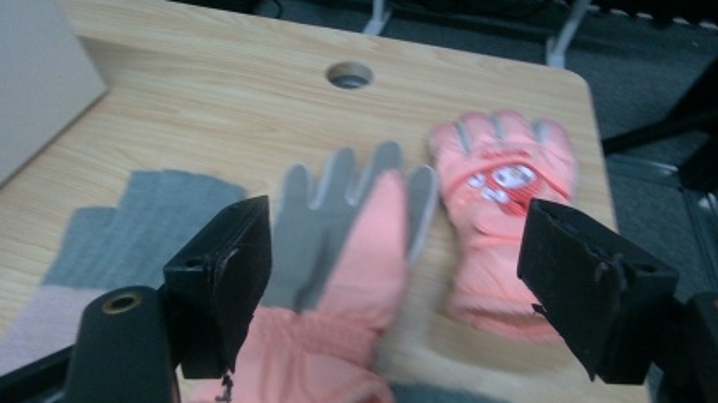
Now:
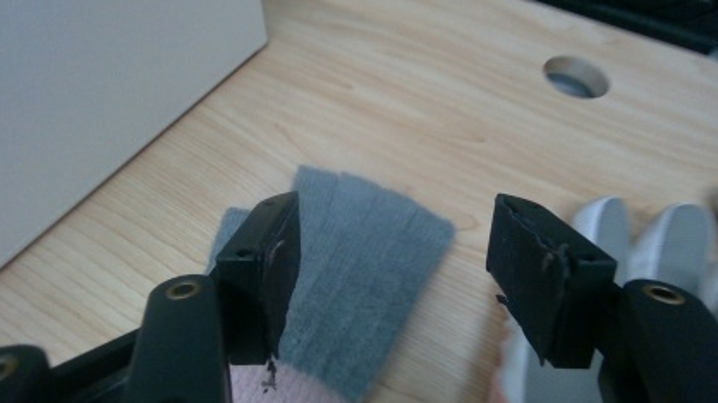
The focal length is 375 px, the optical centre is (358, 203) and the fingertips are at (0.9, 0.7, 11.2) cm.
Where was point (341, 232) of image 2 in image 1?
[159, 207]
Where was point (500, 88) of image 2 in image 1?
[292, 92]
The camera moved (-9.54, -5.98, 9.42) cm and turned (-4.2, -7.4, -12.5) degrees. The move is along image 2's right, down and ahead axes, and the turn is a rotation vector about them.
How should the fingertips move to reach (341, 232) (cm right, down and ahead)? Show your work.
In image 1: (159, 207)
Lens distortion: small
Corrected for the turn = (159, 207) rotated by (4.2, 7.4, 12.5) degrees = (223, 144)
Parallax in x = 223 - 341 = -118 px
Pixels from centre = 223 - 358 = -135 px
Depth = (focal length * move right - pixels from centre * move ahead) / parallax = (375 * (-9.54) - (-135) * 9.42) / (-118) = (-3577.5 - (-1271.7)) / (-118) = -2305.8 / (-118) = 19.5 cm
Right of the camera = (x - centre x) * depth / focal length = (341 - 358) * 19.5 / 375 = -0.9 cm
Down from the camera = (y - centre y) * depth / focal length = (232 - 203) * 19.5 / 375 = 1.5 cm
From the fingertips = (right, down, depth) - fingertips = (-0.9, 1.5, 19.5) - (0.9, 0.7, 11.2) = (-1.8, 0.8, 8.3) cm
Between the fingers? no
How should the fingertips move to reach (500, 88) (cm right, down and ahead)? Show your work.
In image 1: (292, 92)
Lens distortion: small
Corrected for the turn = (292, 92) rotated by (4.2, 7.4, 12.5) degrees = (369, 56)
Parallax in x = 369 - 500 = -131 px
Pixels from centre = 369 - 358 = 11 px
Depth = (focal length * move right - pixels from centre * move ahead) / parallax = (375 * (-9.54) - 11 * 9.42) / (-131) = (-3577.5 - 103.62) / (-131) = -3681.12 / (-131) = 28.1 cm
Right of the camera = (x - centre x) * depth / focal length = (500 - 358) * 28.1 / 375 = 10.6 cm
Down from the camera = (y - centre y) * depth / focal length = (88 - 203) * 28.1 / 375 = -8.6 cm
From the fingertips = (right, down, depth) - fingertips = (10.6, -8.6, 28.1) - (0.9, 0.7, 11.2) = (9.7, -9.3, 16.9) cm
Between the fingers? no
